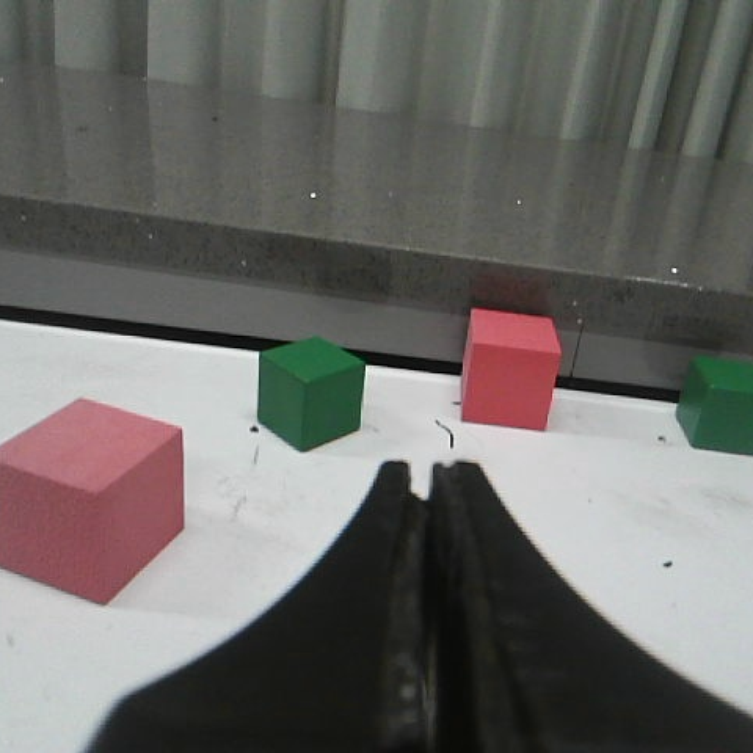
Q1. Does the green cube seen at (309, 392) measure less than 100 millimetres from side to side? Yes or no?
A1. Yes.

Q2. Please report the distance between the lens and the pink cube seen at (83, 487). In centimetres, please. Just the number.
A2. 31.9

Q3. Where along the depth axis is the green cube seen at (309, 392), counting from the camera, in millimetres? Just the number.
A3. 453

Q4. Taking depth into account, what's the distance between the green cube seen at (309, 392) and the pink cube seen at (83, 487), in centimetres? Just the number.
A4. 15.4

